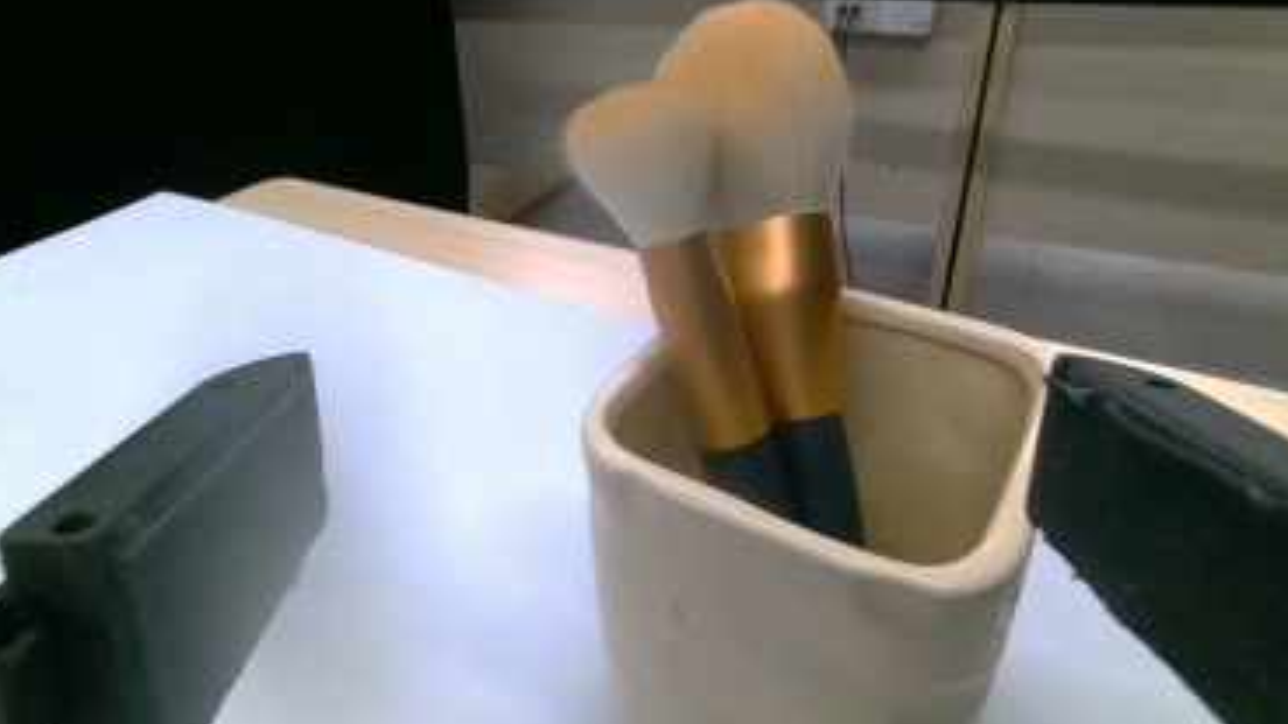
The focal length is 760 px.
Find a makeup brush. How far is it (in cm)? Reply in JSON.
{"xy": [638, 134], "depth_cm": 15.0}
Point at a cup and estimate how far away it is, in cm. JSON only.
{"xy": [796, 641], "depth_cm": 13.2}
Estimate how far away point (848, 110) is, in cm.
16.8
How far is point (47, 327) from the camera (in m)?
0.43
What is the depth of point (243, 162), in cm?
152.5
